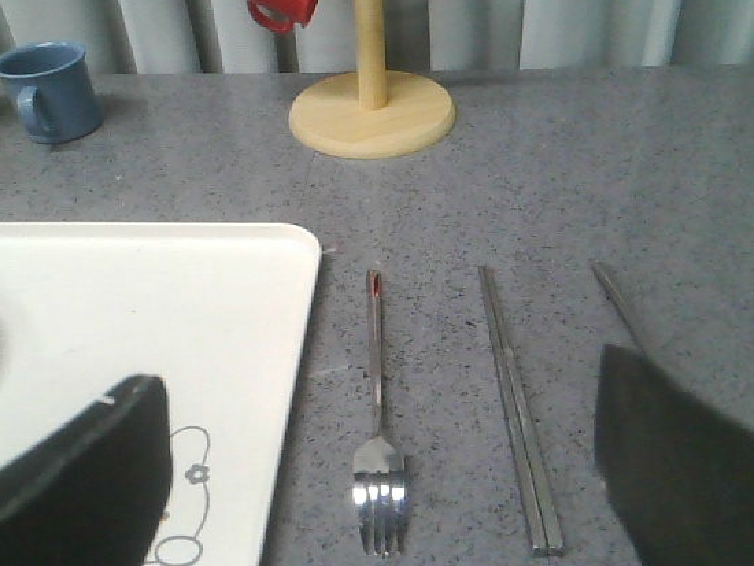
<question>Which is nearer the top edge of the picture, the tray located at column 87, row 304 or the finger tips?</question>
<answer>The tray located at column 87, row 304 is nearer the top of the picture than the finger tips.</answer>
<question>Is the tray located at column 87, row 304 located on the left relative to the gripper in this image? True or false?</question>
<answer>true</answer>
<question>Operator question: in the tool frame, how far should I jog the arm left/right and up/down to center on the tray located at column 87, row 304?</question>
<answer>It's 185 millimetres to the left and 121 millimetres down in the gripper's frame.</answer>
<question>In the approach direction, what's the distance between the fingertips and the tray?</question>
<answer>284 millimetres or so.</answer>
